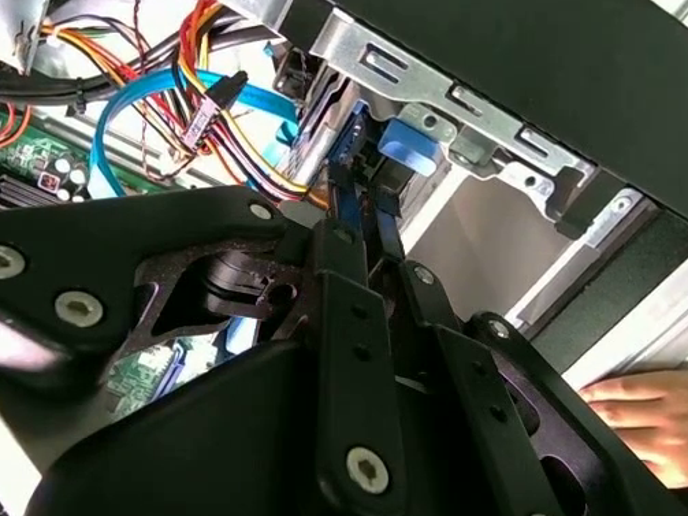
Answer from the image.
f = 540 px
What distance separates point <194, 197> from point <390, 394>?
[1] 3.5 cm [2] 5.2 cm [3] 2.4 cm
2

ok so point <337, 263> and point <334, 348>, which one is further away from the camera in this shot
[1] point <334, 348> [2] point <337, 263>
2

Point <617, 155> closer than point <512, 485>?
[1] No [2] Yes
1

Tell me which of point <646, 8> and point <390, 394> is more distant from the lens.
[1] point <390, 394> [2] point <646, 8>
2

